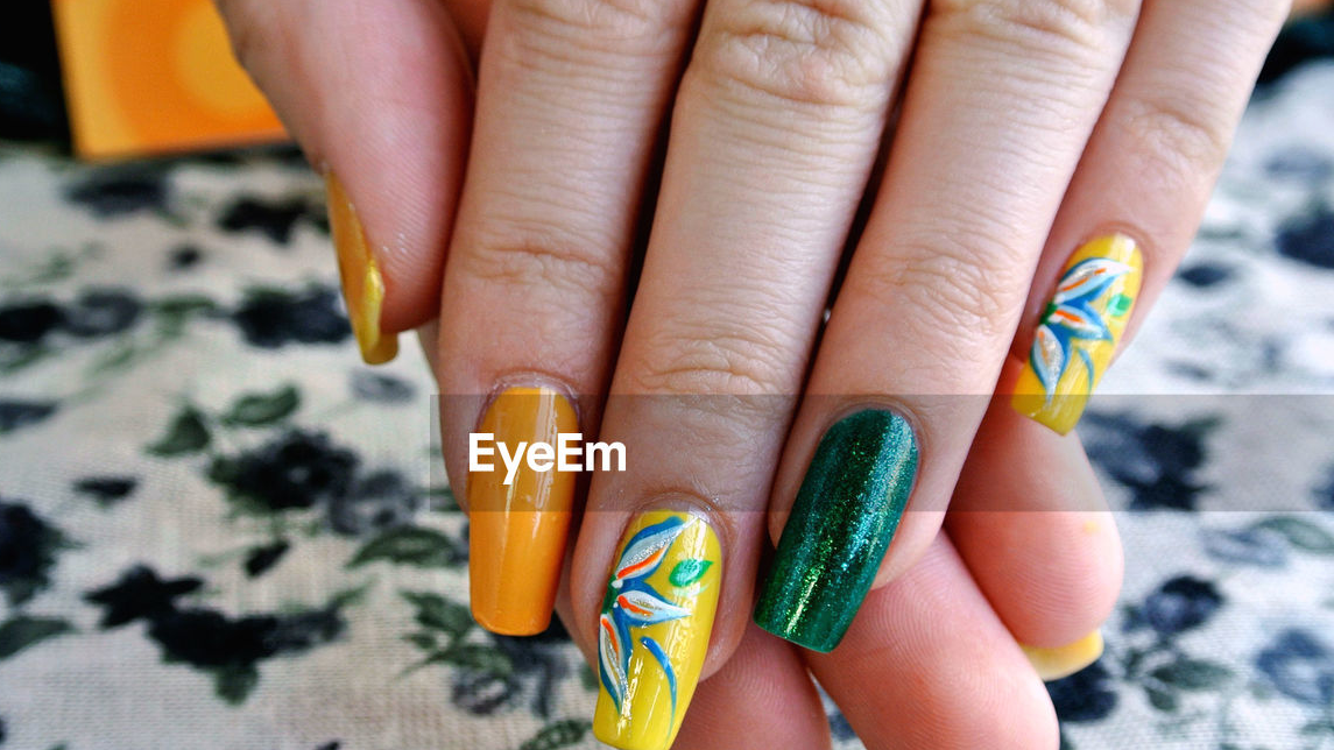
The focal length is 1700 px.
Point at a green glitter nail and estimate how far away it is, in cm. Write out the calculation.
Pixel: (839, 528)
Opposite edges: (791, 637), (889, 414)
Span in the image = √((889 − 791)² + (637 − 414)²) = 244 px
Actual span ≈ 2.1 cm
Distance from the camera = focal length × actual span / span in the image = 1700 × 2.1 / 244 = 14.6 cm
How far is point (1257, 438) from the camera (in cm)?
20.1
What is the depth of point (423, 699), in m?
0.17
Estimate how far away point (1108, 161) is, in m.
0.15
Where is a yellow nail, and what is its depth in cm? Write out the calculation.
Pixel: (519, 515)
Opposite edges: (509, 635), (530, 387)
Span in the image = √((530 − 509)² + (635 − 387)²) = 249 px
Actual span ≈ 2.2 cm
Distance from the camera = focal length × actual span / span in the image = 1700 × 2.2 / 249 = 15.0 cm
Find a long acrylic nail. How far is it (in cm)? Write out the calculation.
Pixel: (655, 627)
Opposite edges: (632, 749), (676, 511)
Span in the image = √((676 − 632)² + (749 − 511)²) = 242 px
Actual span ≈ 2.0 cm
Distance from the camera = focal length × actual span / span in the image = 1700 × 2.0 / 242 = 14.0 cm
